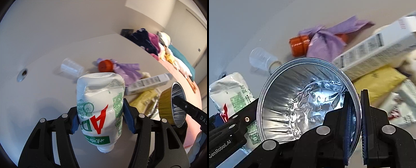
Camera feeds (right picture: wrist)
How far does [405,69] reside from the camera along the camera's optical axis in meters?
0.19

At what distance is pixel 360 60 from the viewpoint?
7.44 inches

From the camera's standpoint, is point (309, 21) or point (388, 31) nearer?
point (388, 31)

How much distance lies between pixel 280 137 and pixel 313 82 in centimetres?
5.6

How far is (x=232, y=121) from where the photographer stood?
0.16 metres

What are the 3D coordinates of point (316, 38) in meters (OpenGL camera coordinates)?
(0.005, 0.078, -0.291)

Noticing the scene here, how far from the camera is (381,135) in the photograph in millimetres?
75

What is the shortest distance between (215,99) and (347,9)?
287mm

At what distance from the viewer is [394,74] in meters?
0.19

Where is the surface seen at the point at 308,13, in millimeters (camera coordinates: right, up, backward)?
(-15, 165, -388)

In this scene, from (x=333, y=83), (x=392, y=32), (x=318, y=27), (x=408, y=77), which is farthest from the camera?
(x=318, y=27)

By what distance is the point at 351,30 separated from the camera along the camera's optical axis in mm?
241

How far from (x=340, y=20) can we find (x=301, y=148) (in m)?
0.29

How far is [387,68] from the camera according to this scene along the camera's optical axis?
19.3 centimetres

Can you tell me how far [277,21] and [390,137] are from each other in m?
0.45

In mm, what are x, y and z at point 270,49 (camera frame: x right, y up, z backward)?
(-104, 79, -403)

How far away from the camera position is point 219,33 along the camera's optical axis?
435 mm

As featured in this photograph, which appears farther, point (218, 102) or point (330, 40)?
point (330, 40)

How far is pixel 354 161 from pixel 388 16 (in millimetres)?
232

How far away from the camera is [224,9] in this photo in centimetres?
39.7

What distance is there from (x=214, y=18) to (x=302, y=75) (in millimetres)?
406

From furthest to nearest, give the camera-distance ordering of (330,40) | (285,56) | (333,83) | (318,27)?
(285,56) > (318,27) > (330,40) > (333,83)

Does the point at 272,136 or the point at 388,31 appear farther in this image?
the point at 388,31
